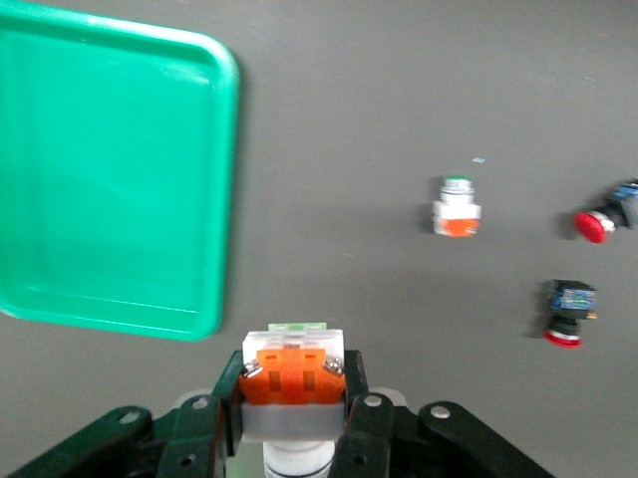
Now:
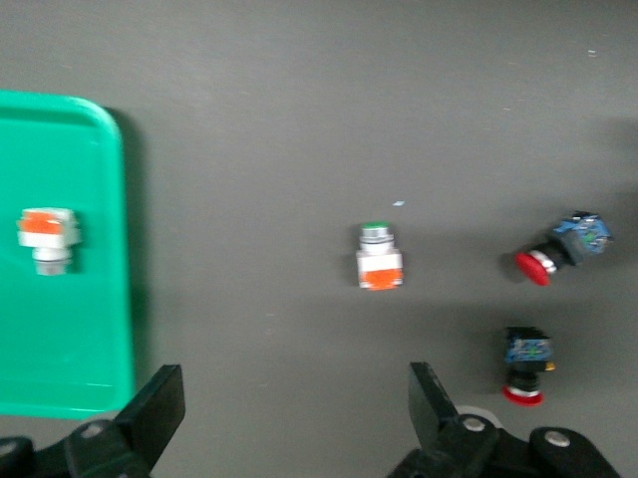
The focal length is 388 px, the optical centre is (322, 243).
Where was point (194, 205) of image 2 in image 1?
[292, 147]
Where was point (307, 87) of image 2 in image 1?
[411, 42]
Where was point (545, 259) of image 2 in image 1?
[605, 219]
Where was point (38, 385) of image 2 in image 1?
[128, 306]
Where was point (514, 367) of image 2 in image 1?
[559, 314]
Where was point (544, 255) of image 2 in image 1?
[604, 216]
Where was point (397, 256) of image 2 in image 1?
[476, 207]
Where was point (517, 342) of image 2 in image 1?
[566, 291]
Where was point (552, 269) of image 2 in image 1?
[610, 228]
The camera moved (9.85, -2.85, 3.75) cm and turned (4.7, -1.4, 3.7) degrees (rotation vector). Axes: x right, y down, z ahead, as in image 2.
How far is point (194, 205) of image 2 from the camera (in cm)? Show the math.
Match in image 1: (292, 147)
Lens distortion: small
With the camera's turn undone = (292, 147) rotated by (-4.7, 1.4, -3.7) degrees = (297, 182)
Disparity in x = 297 - 194 = 103 px
Pixels from centre = 297 - 322 = -25 px
Depth = (focal length * move right - pixels from centre * move ahead) / disparity = (388 * 9.85 - (-25) * 3.75) / 103 = (3821.8 - (-93.75)) / 103 = 3915.55 / 103 = 38.0 cm
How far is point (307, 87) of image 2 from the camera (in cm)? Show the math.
Match in image 1: (411, 42)
Lens distortion: small
With the camera's turn undone = (411, 42) rotated by (-4.7, 1.4, -3.7) degrees = (406, 74)
Disparity in x = 406 - 307 = 99 px
Pixels from centre = 406 - 322 = 84 px
Depth = (focal length * move right - pixels from centre * move ahead) / disparity = (388 * 9.85 - 84 * 3.75) / 99 = (3821.8 - 315) / 99 = 3506.8 / 99 = 35.4 cm
